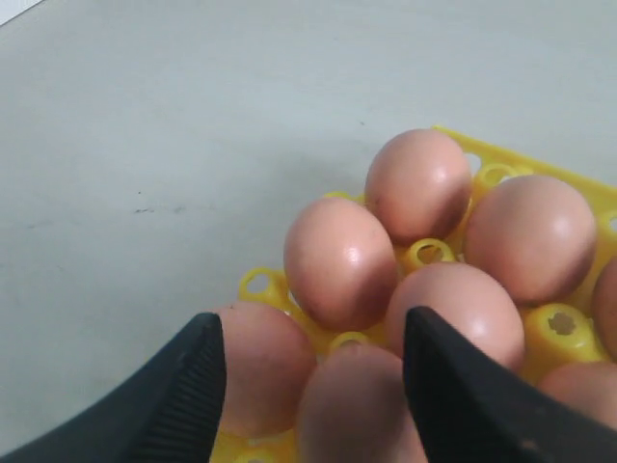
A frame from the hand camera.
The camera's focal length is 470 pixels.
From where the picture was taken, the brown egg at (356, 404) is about 120 millimetres away.
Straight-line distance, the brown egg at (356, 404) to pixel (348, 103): 241 millimetres.
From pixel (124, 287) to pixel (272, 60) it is 213 millimetres.
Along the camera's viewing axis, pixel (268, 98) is 350 millimetres out.
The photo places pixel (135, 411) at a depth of 75 millimetres.
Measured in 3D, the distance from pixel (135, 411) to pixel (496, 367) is 63 millimetres.
